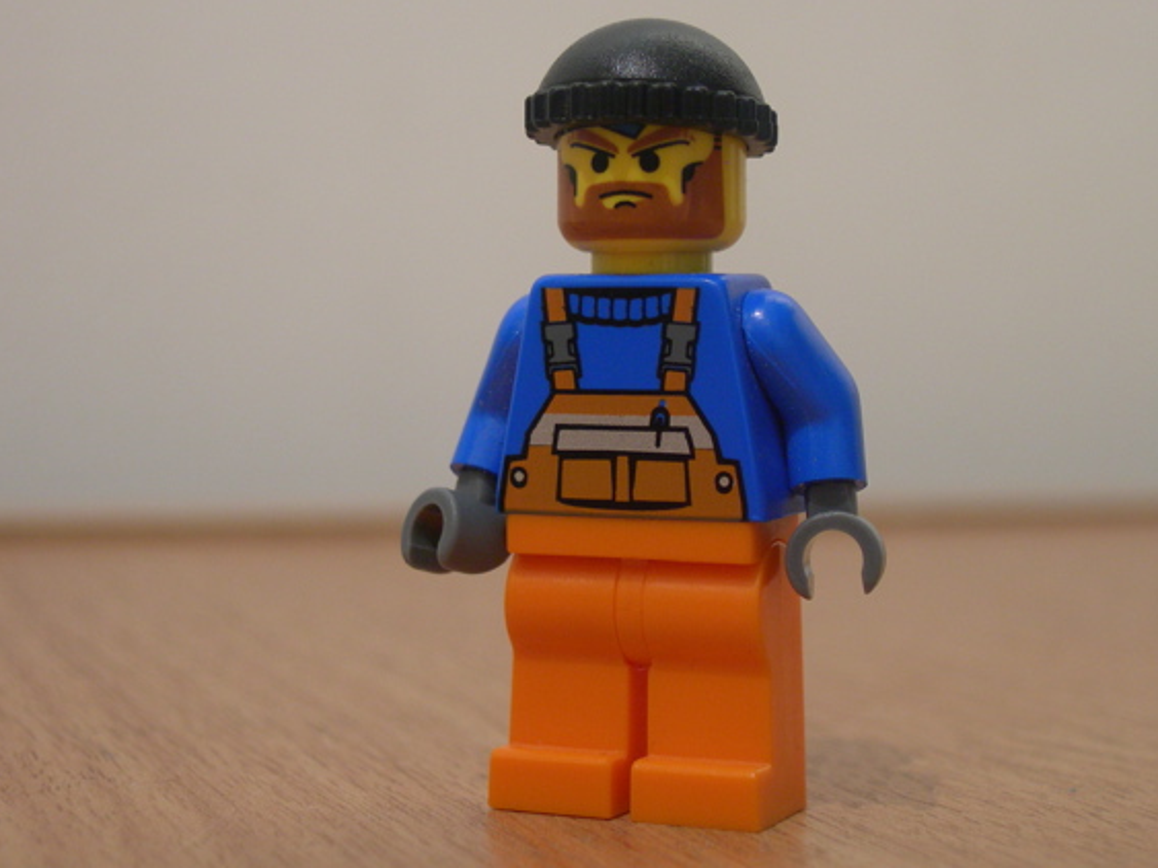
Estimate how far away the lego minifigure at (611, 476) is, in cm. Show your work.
Opposite edges: (724, 44), (498, 811)
Real size ≈ 4.3 cm
Apparent size = sqrt((724 - 498)^2 + (811 - 44)^2) = 800 px
Focal length ≈ 2740 px
Depth = focal length * real size / apparent size = 2740 * 4.3 / 800 = 14.7 cm
